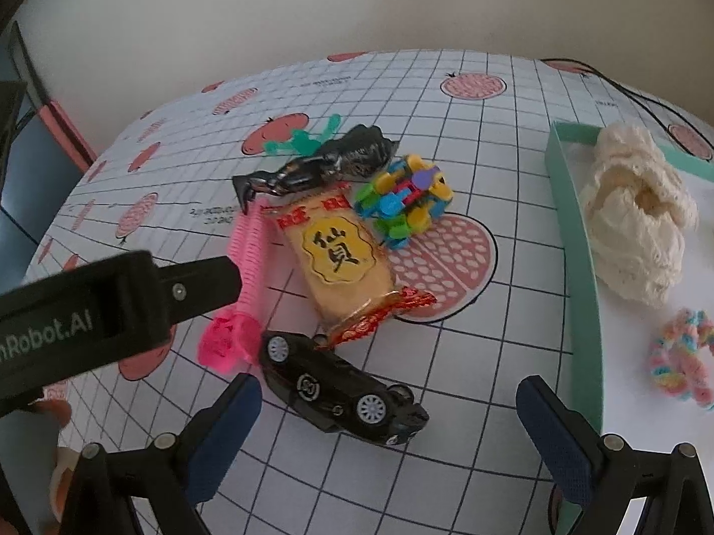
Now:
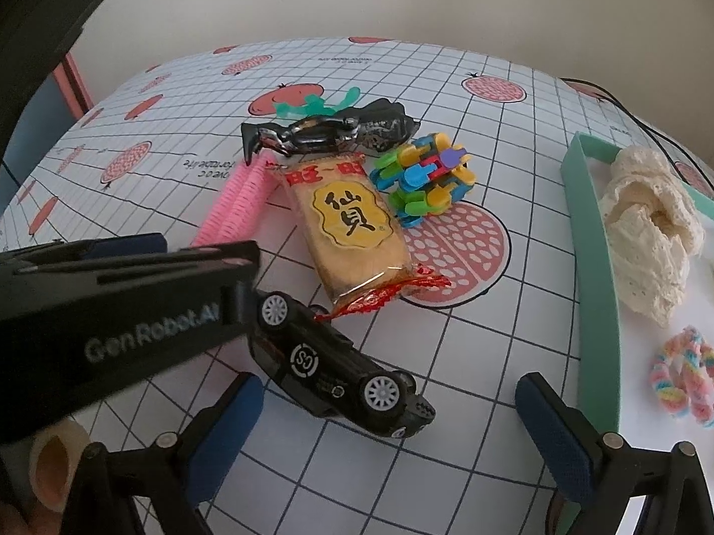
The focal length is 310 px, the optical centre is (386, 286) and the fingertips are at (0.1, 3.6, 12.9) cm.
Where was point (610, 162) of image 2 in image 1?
[593, 144]
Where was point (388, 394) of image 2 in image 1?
[376, 409]
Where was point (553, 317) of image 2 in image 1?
[543, 315]
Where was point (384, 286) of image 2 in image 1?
[373, 312]
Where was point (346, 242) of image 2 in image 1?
[334, 279]
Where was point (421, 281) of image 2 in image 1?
[408, 303]
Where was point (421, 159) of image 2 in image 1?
[397, 184]
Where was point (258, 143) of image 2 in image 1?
[252, 191]
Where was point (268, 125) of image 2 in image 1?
[257, 174]
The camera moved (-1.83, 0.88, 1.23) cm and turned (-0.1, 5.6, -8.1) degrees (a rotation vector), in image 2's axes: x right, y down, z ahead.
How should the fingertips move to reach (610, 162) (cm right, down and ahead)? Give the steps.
Match in image 1: (593, 144)
Lens distortion: too large to triangulate
Estimated depth ≈ 15.9 cm
Right of the camera ≈ 15.5 cm
Down from the camera ≈ -8.6 cm
Offset = (right, down, depth) - fingertips = (15.5, -8.6, 15.9) - (0.1, 3.6, 12.9) = (15.4, -12.2, 3.0) cm
Would closing now pinch that exact spot? no
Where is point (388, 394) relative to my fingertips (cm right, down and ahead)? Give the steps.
Match in image 1: (376, 409)
Lens distortion: small
With the camera's turn undone = (376, 409) rotated by (0.1, -5.6, 8.1) degrees = (328, 405)
Disparity in x = 328 - 388 = -60 px
Pixels from centre = 328 - 386 = -58 px
Depth = (focal length · move right - pixels from centre · move ahead) / disparity = (310 · (-1.83) - (-58) · 1.23) / (-60) = (-567.3 - (-71.34)) / (-60) = -495.96 / (-60) = 8.3 cm
Right of the camera = (x - centre x) · depth / focal length = (388 - 386) · 8.3 / 310 = 0.1 cm
Down from the camera = (y - centre y) · depth / focal length = (394 - 286) · 8.3 / 310 = 2.9 cm
Offset = (right, down, depth) - fingertips = (0.1, 2.9, 8.3) - (0.1, 3.6, 12.9) = (0.0, -0.7, -4.6) cm
Would closing now pinch that exact spot? no
